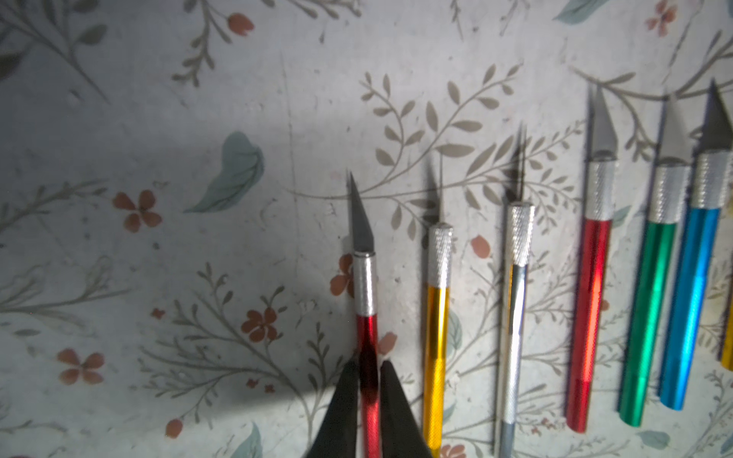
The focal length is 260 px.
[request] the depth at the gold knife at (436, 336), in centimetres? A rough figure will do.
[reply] 9 centimetres
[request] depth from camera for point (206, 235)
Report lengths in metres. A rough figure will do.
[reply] 0.08 metres
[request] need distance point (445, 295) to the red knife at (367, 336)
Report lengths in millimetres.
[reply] 30 millimetres
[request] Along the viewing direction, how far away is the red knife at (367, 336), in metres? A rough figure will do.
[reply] 0.09 metres
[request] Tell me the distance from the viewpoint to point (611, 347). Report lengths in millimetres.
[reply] 115 millimetres
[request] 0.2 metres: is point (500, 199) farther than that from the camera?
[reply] no
